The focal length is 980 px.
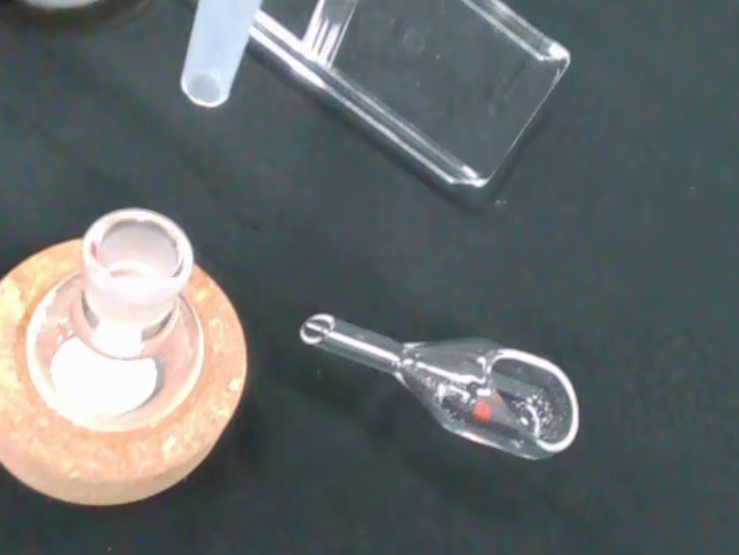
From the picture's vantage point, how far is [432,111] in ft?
1.38

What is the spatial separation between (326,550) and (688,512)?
148 mm

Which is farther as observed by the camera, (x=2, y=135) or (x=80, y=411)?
(x=2, y=135)

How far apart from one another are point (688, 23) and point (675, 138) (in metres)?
0.08

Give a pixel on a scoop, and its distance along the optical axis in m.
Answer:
(465, 384), 0.355 m

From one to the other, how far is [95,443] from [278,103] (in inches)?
6.50

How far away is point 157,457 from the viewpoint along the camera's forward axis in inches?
11.64

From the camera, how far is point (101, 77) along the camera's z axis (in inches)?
14.80

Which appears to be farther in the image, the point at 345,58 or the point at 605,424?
the point at 345,58

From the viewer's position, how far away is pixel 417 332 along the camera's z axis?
1.218ft

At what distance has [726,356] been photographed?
1.363 feet

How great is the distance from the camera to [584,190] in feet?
1.41

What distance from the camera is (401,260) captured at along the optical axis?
383 mm

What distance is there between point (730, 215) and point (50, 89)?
0.983 feet

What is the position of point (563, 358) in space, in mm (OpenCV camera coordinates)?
(78, 32, 388)

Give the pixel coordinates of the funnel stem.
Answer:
(212,32)

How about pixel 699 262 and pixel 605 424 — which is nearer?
pixel 605 424

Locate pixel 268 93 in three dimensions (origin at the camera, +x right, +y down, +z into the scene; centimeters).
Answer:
(-4.0, -7.4, 39.8)

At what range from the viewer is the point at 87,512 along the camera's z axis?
0.31m
